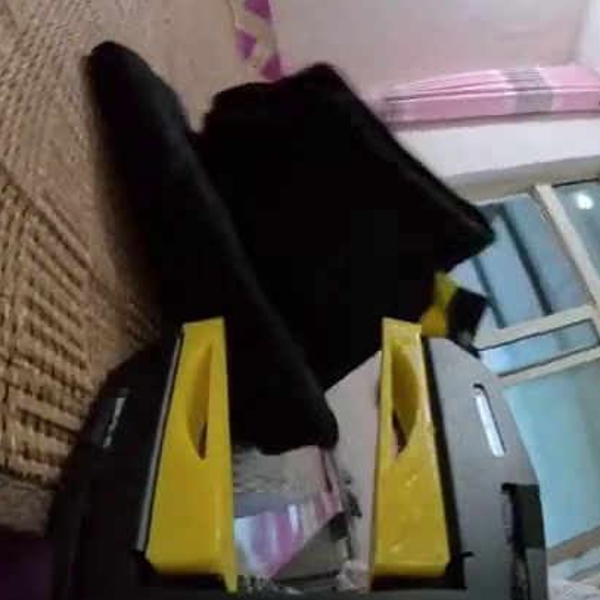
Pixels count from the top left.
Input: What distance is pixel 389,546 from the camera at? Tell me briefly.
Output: About 0.061 m.
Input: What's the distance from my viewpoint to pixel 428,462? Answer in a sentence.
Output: It's about 0.076 m away.
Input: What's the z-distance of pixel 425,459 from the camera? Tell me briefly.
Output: Around 0.076 m.
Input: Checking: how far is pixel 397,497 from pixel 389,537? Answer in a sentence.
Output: It comes to 0.008 m.
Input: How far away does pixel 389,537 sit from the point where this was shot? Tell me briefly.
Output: Close to 0.063 m.
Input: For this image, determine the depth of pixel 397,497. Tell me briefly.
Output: Roughly 0.069 m.
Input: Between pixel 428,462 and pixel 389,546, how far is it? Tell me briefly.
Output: 0.020 m
